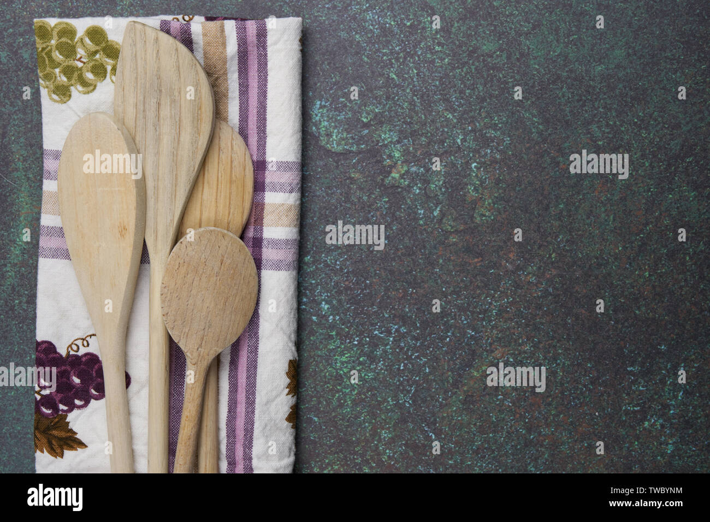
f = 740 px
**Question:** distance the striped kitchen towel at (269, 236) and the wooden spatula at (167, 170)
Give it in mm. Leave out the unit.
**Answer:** 77

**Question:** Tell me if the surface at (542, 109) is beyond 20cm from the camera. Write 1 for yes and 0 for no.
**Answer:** 1

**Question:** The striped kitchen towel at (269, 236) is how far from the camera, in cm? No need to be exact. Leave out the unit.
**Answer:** 48

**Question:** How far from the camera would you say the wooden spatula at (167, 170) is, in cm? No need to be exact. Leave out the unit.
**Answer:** 47

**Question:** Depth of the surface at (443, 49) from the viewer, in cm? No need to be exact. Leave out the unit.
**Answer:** 49

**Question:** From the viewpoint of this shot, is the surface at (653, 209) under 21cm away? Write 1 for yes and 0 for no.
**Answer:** 0

